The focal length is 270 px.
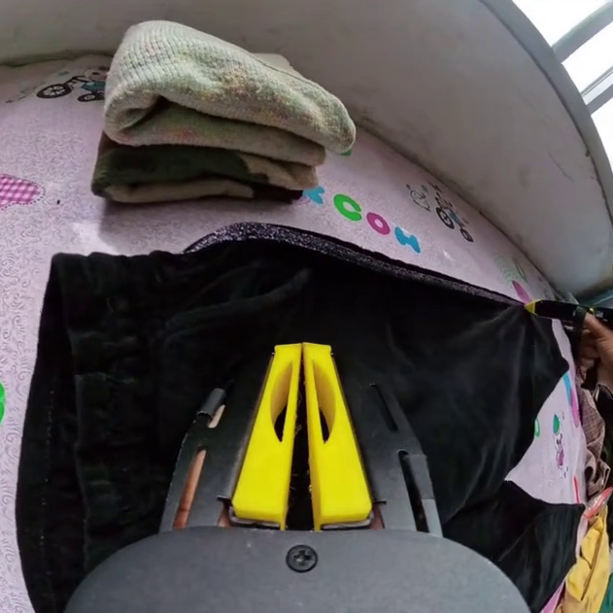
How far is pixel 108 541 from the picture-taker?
0.076 meters

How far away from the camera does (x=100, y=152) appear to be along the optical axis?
0.193 metres

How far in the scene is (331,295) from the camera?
25.7 cm

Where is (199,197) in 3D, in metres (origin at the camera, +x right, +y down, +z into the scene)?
(-0.114, -0.122, 0.278)

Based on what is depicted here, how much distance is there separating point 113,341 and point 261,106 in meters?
0.224

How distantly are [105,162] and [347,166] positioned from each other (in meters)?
0.395

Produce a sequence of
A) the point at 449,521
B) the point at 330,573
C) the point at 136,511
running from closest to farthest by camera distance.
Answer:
the point at 330,573
the point at 136,511
the point at 449,521

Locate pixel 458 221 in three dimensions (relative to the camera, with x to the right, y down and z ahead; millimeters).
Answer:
(390, -230, 642)

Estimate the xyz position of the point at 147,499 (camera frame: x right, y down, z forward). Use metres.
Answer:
(-0.078, 0.091, 0.097)

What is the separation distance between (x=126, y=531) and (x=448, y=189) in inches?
38.22

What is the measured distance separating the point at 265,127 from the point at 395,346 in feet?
0.851

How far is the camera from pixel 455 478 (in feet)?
0.751

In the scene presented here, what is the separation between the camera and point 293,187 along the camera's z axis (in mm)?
302

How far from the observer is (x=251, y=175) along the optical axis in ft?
0.880

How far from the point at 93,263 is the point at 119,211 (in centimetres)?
16.4

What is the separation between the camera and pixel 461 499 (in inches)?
8.61

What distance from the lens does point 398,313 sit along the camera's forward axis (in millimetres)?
310

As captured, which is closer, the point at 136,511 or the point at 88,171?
the point at 136,511

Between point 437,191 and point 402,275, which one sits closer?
point 402,275

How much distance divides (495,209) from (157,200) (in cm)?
103.0

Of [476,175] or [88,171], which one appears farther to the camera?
[476,175]

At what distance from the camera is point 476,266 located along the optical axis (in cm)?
56.4

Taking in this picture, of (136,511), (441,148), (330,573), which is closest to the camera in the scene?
(330,573)
